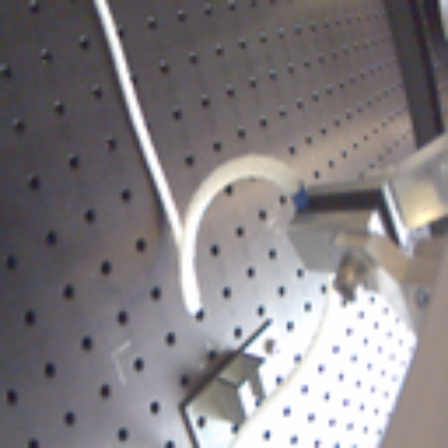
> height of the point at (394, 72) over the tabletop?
It's 0 millimeters up.
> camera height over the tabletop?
The camera is at 204 millimeters.
